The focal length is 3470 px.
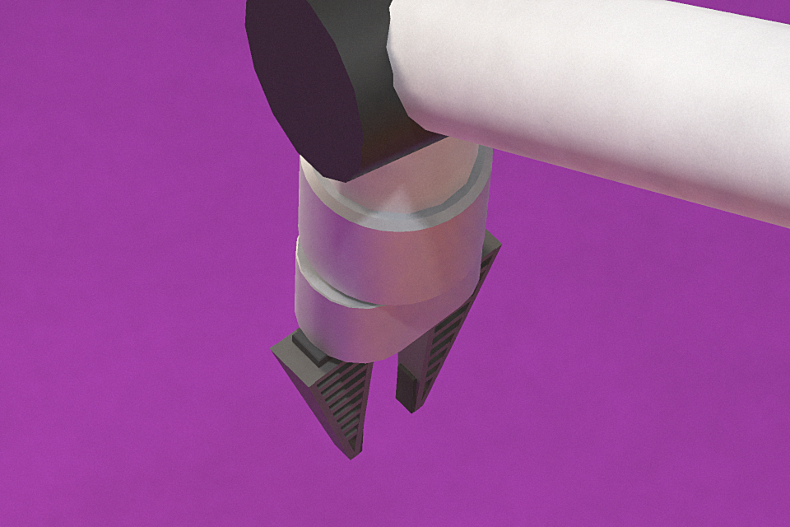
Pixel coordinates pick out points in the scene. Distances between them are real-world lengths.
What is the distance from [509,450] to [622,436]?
84mm

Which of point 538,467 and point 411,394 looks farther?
point 538,467

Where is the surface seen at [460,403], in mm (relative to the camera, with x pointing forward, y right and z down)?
(2588, 49, 104)

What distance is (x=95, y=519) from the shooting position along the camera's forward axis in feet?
8.248

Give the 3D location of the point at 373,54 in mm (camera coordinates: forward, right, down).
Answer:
(1202, -8, -72)

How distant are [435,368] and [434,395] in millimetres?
1129

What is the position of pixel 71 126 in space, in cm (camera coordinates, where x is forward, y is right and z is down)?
(287.5, -26.8, -11.3)

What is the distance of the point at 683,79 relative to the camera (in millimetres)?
1072

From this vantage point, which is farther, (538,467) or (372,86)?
(538,467)

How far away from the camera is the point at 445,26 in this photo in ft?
3.867

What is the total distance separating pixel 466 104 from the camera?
1.170 m

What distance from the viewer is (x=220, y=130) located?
2859 mm

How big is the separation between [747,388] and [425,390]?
3.713ft

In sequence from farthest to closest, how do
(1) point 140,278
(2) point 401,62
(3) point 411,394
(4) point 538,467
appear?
(1) point 140,278, (4) point 538,467, (3) point 411,394, (2) point 401,62

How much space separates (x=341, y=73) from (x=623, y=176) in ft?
0.424

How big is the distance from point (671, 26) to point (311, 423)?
4.936ft

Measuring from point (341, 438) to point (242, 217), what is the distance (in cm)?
133.3

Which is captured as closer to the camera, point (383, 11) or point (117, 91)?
point (383, 11)

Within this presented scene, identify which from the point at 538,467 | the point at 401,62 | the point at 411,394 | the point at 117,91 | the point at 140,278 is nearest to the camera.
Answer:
the point at 401,62

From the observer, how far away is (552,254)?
271.4 cm

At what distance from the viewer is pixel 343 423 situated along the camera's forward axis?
1.433 m

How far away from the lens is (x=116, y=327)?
2.676 m

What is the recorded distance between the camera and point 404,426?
2.572 meters
